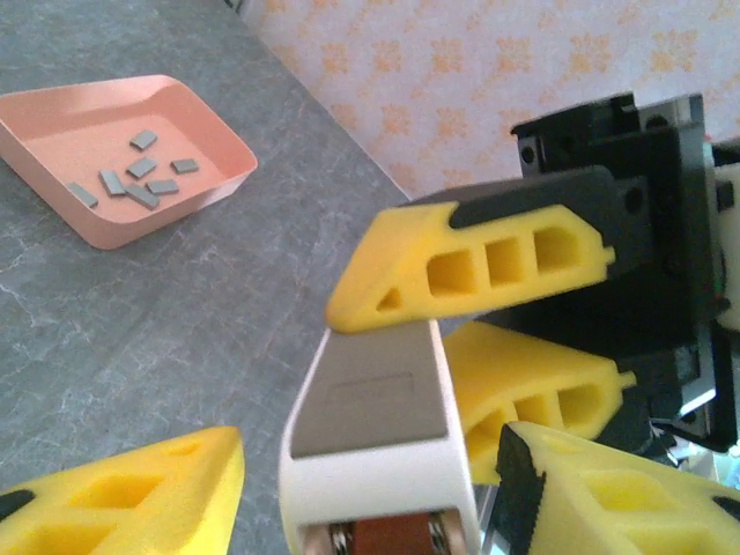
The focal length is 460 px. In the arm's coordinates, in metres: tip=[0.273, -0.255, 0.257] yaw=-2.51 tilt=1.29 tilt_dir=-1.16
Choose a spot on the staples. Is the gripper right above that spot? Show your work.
Staples: at (141, 168)
Where the gripper would land: (370, 446)
Gap right in the picture ≈ -0.091 m
Gap up in the picture ≈ 0.317 m
Picture right, in the arm's axes = (cos(yaw), sin(yaw)) = (cos(-2.51), sin(-2.51)) = (-0.807, -0.590)
Picture up, in the arm's axes = (-sin(yaw), cos(yaw)) = (0.590, -0.807)
Move = gap right × picture right + gap up × picture up = -0.091 × (-0.807, -0.590) + 0.317 × (0.590, -0.807) = (0.260, -0.202) m
New position = tip + move = (0.273, -0.255) + (0.260, -0.202) = (0.533, -0.457) m
Length of the move = √(0.260² + (-0.202)²) = 0.329 m
Lined up (within 0.02 m)? 0.329 ≥ 0.02, so no
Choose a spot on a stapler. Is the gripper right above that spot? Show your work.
Stapler: at (372, 416)
Where the gripper would land: (370, 446)
Gap right in the picture ≈ -0.015 m
Gap up in the picture ≈ -0.007 m, after correcting for the viewing angle (in raw pixels, the point is above the landing spot)
Picture right, in the arm's axes = (cos(yaw), sin(yaw)) = (cos(-2.51), sin(-2.51)) = (-0.807, -0.590)
Picture up, in the arm's axes = (-sin(yaw), cos(yaw)) = (0.590, -0.807)
Move = gap right × picture right + gap up × picture up = -0.015 × (-0.807, -0.590) + (-0.007) × (0.590, -0.807) = (0.008, 0.014) m
New position = tip + move = (0.273, -0.255) + (0.008, 0.014) = (0.281, -0.241) m
Length of the move = √(0.008² + 0.014²) = 0.016 m
Lined up (within 0.02 m)? 0.016 < 0.02, so yes
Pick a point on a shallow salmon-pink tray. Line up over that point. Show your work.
Shallow salmon-pink tray: at (174, 217)
Where the gripper would land: (370, 446)
Gap right in the picture ≈ -0.048 m
Gap up in the picture ≈ 0.271 m
Picture right, in the arm's axes = (cos(yaw), sin(yaw)) = (cos(-2.51), sin(-2.51)) = (-0.807, -0.590)
Picture up, in the arm's axes = (-sin(yaw), cos(yaw)) = (0.590, -0.807)
Move = gap right × picture right + gap up × picture up = -0.048 × (-0.807, -0.590) + 0.271 × (0.590, -0.807) = (0.199, -0.190) m
New position = tip + move = (0.273, -0.255) + (0.199, -0.190) = (0.472, -0.445) m
Length of the move = √(0.199² + (-0.190)²) = 0.275 m
Lined up already (within 0.02 m)? 0.275 ≥ 0.02, so no
